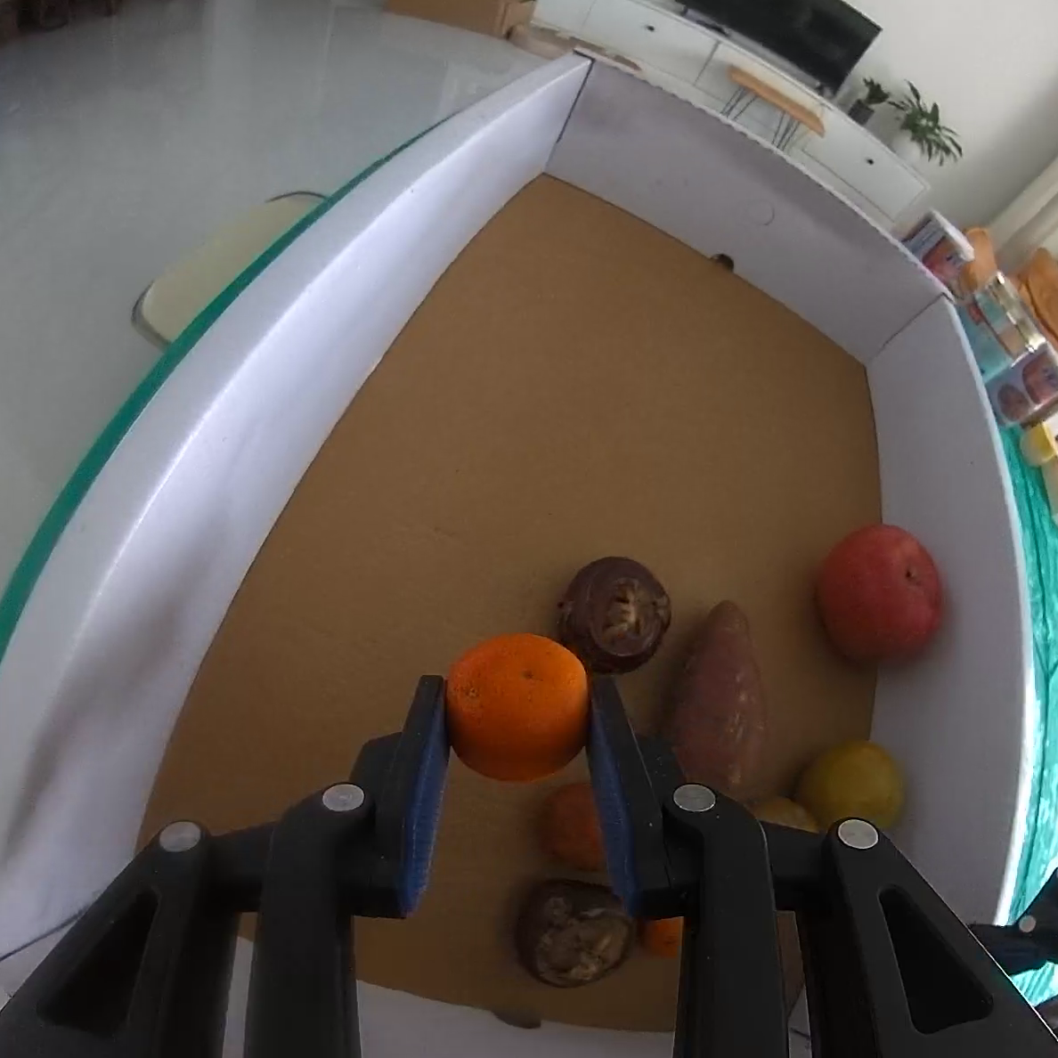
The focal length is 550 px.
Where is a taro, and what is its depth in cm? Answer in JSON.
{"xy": [613, 614], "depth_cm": 18.4}
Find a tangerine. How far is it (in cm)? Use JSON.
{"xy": [516, 708], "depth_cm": 10.4}
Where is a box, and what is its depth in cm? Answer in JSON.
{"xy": [958, 460], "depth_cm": 23.0}
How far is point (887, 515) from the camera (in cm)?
28.2
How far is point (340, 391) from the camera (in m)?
0.188
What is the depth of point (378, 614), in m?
0.187
